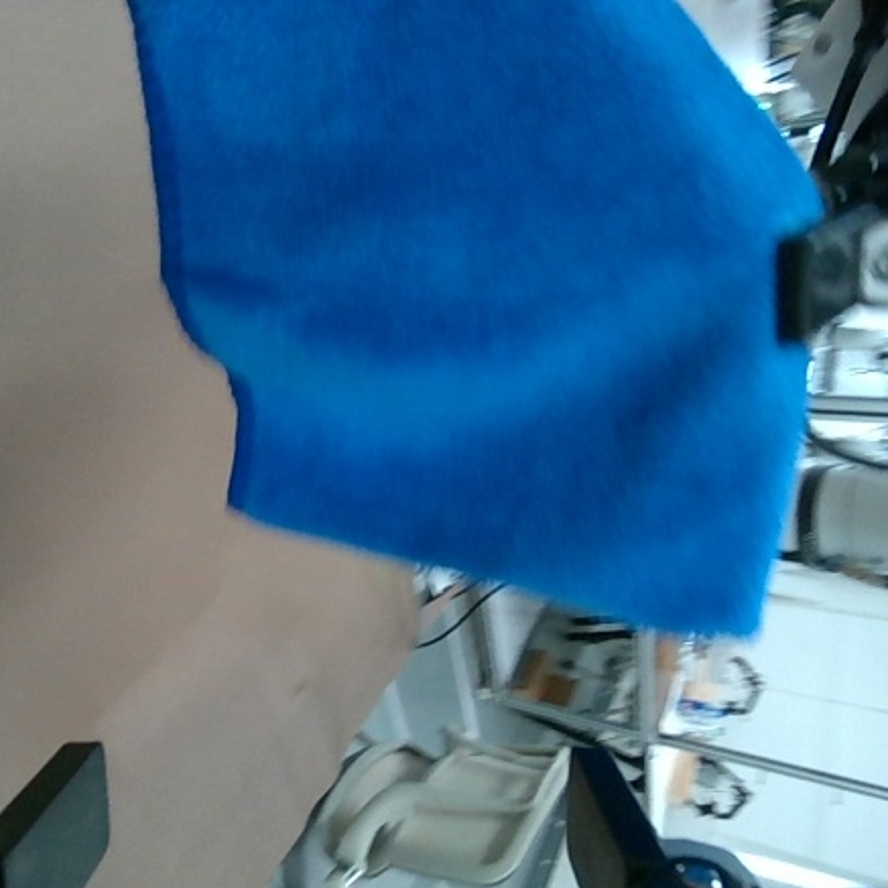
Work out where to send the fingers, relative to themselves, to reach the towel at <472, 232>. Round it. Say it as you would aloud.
Right three centimetres; up twelve centimetres; forward one centimetre.
